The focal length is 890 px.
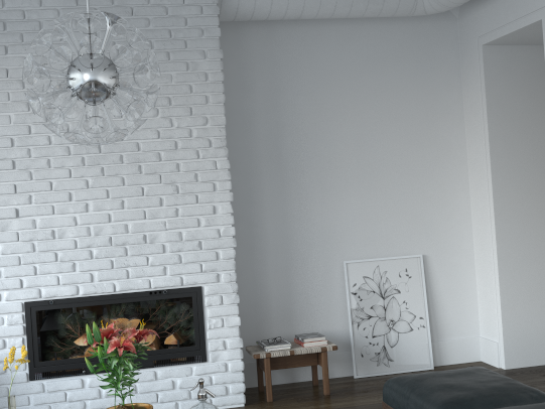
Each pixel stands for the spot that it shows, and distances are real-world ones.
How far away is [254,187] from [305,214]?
44 centimetres

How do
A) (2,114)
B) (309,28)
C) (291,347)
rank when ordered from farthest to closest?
(309,28) → (291,347) → (2,114)

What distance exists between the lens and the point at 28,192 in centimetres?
588

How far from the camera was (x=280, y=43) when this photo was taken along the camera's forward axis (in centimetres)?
679

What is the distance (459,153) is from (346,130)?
0.95 m

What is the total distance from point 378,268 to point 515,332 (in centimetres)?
113

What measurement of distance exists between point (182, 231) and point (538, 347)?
285 cm

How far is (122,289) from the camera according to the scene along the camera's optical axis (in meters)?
5.97

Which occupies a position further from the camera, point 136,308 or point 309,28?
point 309,28

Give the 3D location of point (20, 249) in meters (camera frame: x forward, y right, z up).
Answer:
(5.86, -1.64, -0.29)

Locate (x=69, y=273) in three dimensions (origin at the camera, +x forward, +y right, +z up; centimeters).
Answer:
(592, -134, -45)

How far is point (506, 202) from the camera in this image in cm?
669

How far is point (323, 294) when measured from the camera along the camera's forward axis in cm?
684

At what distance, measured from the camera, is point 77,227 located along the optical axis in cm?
593

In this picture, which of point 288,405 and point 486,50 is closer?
point 288,405

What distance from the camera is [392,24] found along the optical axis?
22.8ft

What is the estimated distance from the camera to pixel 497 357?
22.2 feet

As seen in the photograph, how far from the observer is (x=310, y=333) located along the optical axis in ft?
21.5

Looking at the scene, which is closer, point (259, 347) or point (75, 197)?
point (75, 197)

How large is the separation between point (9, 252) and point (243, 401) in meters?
1.85

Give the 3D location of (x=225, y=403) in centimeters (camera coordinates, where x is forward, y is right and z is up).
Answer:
(610, -32, -135)

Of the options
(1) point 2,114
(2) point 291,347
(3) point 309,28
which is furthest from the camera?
(3) point 309,28

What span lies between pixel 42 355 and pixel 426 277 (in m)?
2.95
